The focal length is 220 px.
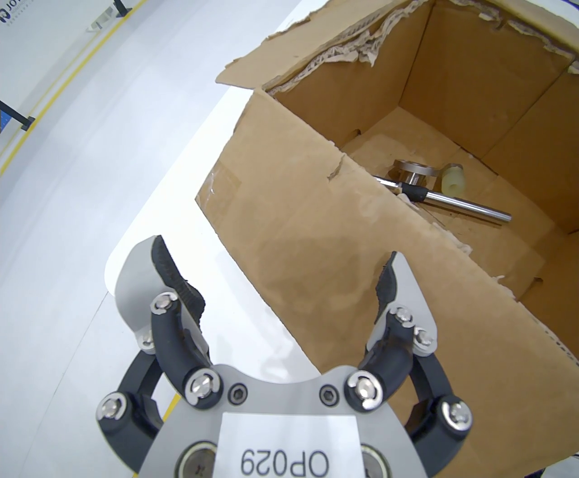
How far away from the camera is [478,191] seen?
0.262m

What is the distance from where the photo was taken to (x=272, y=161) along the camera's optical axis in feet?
0.449

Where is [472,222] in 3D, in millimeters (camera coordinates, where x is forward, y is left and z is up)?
(254, -234, 26)

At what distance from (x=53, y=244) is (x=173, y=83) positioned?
1.291 m

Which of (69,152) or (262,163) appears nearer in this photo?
(262,163)

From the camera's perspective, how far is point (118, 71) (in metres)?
1.635

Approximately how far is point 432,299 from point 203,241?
283 mm

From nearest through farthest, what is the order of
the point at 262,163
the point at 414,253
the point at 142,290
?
the point at 142,290 < the point at 414,253 < the point at 262,163

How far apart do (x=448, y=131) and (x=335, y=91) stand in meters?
0.186

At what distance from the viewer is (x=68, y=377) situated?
94.7cm

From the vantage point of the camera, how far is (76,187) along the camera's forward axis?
131.8 cm

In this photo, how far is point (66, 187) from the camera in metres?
1.339

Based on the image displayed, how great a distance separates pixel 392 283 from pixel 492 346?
5.5cm

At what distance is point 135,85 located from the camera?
1.523 metres

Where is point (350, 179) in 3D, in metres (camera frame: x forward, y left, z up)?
(0.115, -0.038, 0.034)

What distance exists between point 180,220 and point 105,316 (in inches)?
41.01

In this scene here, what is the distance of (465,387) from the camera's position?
0.303 ft

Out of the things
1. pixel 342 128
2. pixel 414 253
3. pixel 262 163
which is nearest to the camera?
pixel 414 253

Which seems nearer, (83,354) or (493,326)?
(493,326)

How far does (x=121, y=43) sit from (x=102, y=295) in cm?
226.8

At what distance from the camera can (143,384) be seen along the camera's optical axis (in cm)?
6.9

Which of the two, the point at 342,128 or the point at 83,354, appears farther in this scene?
the point at 83,354

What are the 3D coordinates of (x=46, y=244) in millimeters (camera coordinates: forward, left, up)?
(1228, 1427, -4)
